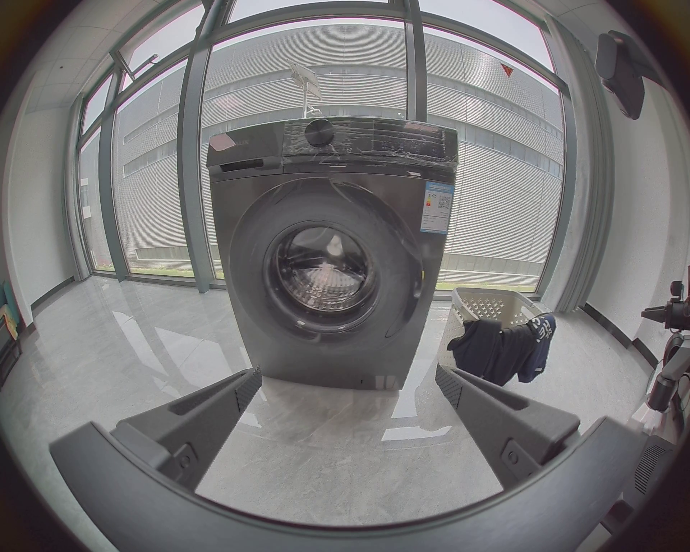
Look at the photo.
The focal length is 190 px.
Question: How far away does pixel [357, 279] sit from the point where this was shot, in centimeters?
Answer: 46.5 cm

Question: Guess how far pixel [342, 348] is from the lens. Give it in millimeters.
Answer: 517 mm

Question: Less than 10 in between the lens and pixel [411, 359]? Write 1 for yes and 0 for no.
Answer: 0

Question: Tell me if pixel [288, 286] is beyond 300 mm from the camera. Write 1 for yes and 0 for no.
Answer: 1

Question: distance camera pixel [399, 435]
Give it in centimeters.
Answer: 48.1 cm

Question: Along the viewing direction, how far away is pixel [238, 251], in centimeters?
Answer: 41.6 cm

